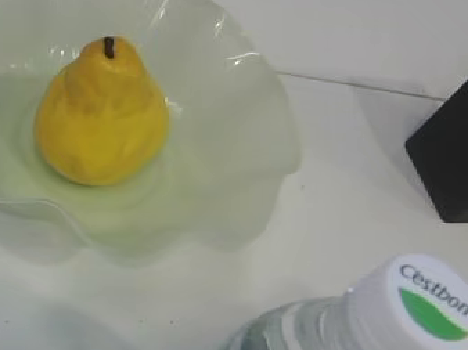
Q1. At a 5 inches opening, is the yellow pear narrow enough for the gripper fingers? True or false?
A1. true

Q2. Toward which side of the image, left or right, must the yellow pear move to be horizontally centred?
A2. right

